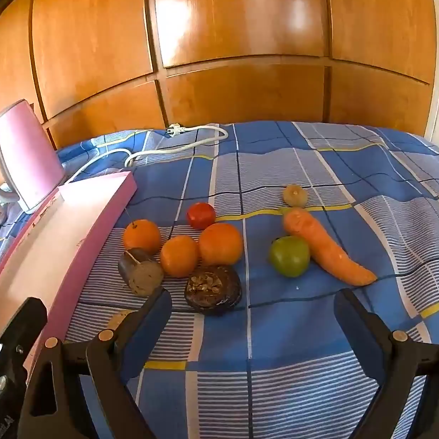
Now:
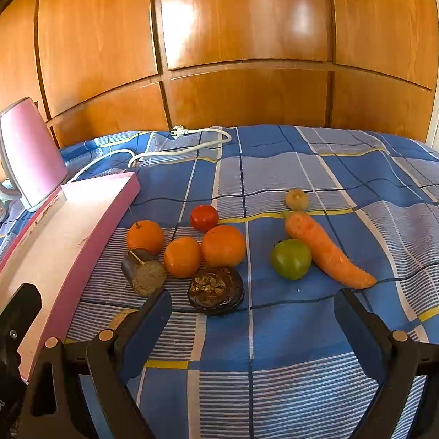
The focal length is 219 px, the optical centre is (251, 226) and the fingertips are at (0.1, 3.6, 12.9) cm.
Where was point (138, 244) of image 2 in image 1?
[134, 244]
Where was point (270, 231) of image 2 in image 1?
[268, 228]
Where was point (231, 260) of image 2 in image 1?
[228, 258]
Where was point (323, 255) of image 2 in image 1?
[322, 251]
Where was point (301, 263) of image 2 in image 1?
[299, 260]
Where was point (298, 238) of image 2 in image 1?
[296, 235]
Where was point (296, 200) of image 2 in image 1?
[293, 196]
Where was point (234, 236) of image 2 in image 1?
[232, 234]
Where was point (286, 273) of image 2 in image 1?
[284, 271]
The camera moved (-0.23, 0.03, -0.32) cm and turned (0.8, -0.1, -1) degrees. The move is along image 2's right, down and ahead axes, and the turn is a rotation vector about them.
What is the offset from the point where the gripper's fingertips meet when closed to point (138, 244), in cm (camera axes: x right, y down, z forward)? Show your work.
In image 1: (134, 244)
Lens distortion: too large to triangulate
Depth: about 19.0 cm
Right of the camera: about -10.9 cm
Down from the camera: about 1.7 cm
From the fingertips = (right, down, depth) - fingertips = (-10.9, 1.7, 19.0) - (0.1, 3.6, 12.9) = (-11.0, -1.9, 6.1) cm
If I closed now, would that point be between the fingertips? no
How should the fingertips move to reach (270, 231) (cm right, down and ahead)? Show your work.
In image 1: (268, 228)
Lens distortion: small
Without the rotation = (268, 228) rotated by (-0.8, 0.1, 1) degrees = (268, 231)
Shift in x = 268 - 270 = -2 px, too small to triangulate
Depth: about 23.0 cm
Right of the camera = (x - centre x) * depth / focal length = (270 - 251) * 23.0 / 219 = 2.0 cm
Down from the camera = (y - centre y) * depth / focal length = (231 - 226) * 23.0 / 219 = 0.5 cm
From the fingertips = (right, down, depth) - fingertips = (2.0, 0.5, 23.0) - (0.1, 3.6, 12.9) = (1.9, -3.1, 10.1) cm
If I closed now, would that point be between the fingertips? no
